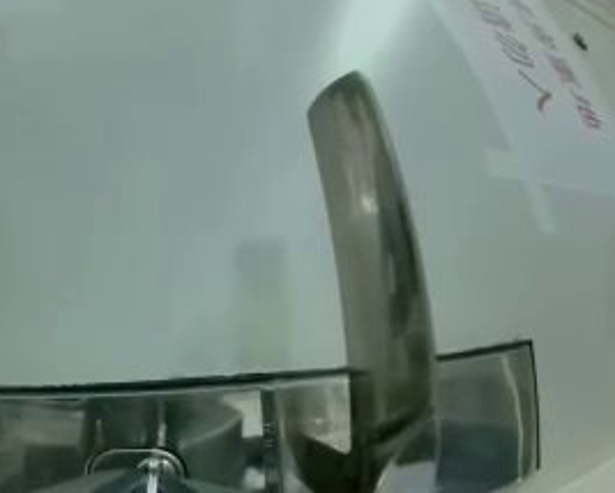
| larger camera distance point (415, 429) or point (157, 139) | point (157, 139) |
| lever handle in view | YES |
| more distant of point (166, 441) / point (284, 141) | point (284, 141) |
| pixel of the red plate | not found |
